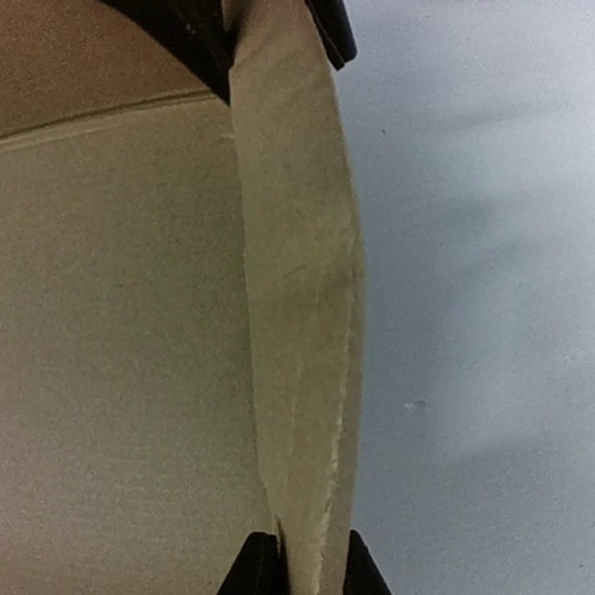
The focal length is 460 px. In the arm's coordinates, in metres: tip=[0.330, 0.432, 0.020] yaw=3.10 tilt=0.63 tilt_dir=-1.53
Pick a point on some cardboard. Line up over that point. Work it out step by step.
Cardboard: pixel (126, 252)
Where the gripper would land: (305, 554)
Error right in the picture ≈ -0.054 m
Error up in the picture ≈ 0.079 m
Picture right, in the arm's axes = (cos(yaw), sin(yaw)) = (cos(3.10), sin(3.10)) = (-0.999, 0.042)
Picture up, in the arm's axes = (-sin(yaw), cos(yaw)) = (-0.042, -0.999)
Move = error right × picture right + error up × picture up = -0.054 × (-0.999, 0.042) + 0.079 × (-0.042, -0.999) = (0.051, -0.081) m
Goal = tip + move = (0.330, 0.432) + (0.051, -0.081) = (0.381, 0.351) m
Distance to move = √(0.051² + (-0.081)²) = 0.096 m
Lined up before the move (within 0.02 m)? 0.096 ≥ 0.02, so no
